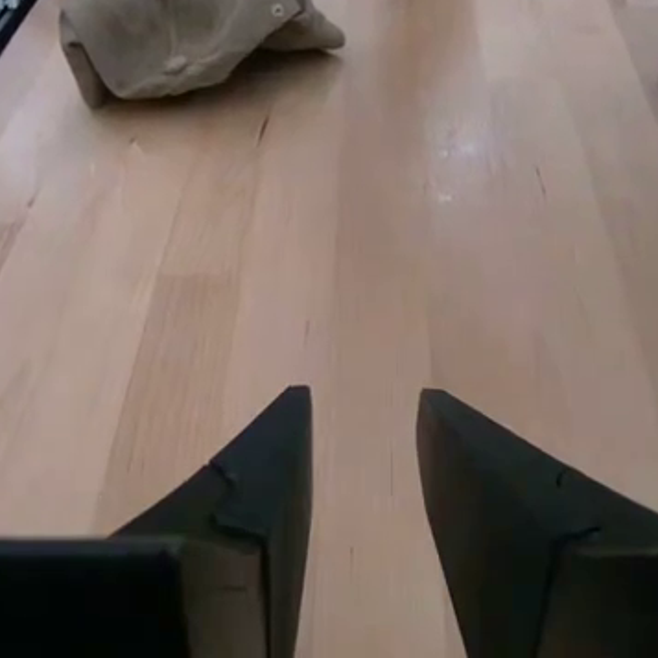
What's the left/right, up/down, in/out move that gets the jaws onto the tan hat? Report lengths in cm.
It needs 11.0 cm to the left, 9.1 cm up and 33.1 cm forward.
